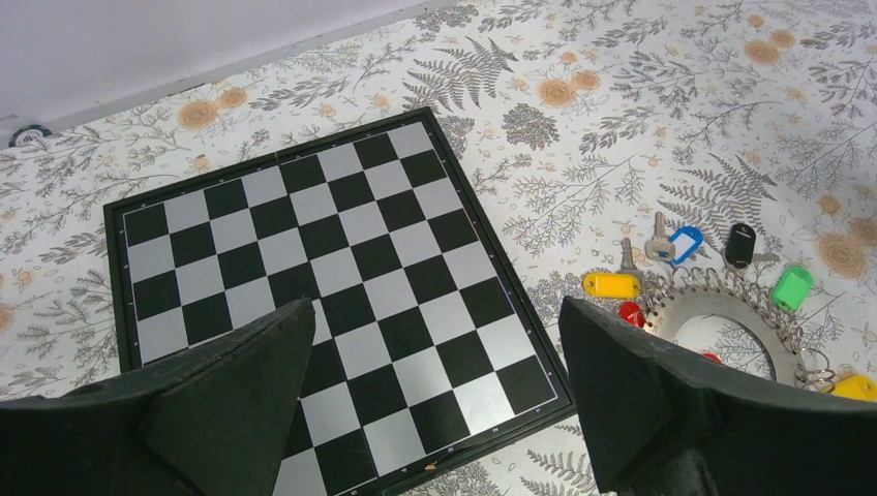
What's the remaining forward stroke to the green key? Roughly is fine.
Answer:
15 centimeters
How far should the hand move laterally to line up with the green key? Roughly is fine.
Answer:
32 centimeters right
